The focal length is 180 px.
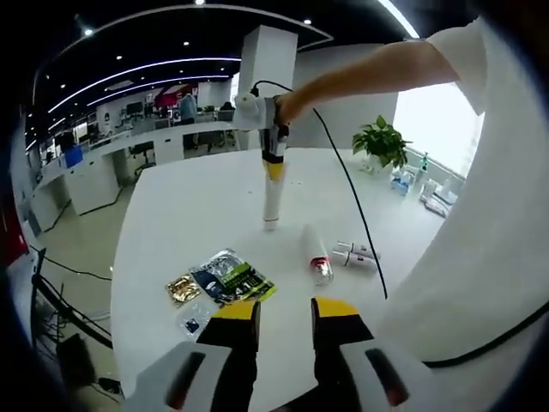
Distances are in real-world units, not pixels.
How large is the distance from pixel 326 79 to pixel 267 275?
0.40 meters

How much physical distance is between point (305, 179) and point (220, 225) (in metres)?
0.48

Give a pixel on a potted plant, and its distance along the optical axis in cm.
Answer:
[381,142], 90.1 cm

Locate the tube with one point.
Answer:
[273,202]

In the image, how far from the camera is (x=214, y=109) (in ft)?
13.27

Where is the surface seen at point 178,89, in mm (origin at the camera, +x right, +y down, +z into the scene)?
(-3531, -4356, 4250)

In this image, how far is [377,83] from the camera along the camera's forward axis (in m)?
0.21

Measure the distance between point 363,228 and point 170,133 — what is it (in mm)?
2589

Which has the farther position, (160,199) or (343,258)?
(160,199)

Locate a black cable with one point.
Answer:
[361,213]

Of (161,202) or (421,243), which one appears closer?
(421,243)

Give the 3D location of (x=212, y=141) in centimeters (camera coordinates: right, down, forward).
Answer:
(-133.2, -144.9, 303.7)

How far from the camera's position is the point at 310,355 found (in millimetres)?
235

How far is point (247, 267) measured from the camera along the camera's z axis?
0.38m

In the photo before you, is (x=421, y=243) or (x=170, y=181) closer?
(x=421, y=243)

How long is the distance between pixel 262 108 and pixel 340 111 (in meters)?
2.91

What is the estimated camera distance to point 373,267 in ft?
1.25

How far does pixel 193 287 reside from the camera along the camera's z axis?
12.51 inches

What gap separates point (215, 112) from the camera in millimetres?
3602

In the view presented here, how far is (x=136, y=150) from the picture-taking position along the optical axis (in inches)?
86.84

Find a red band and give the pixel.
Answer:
(318, 260)
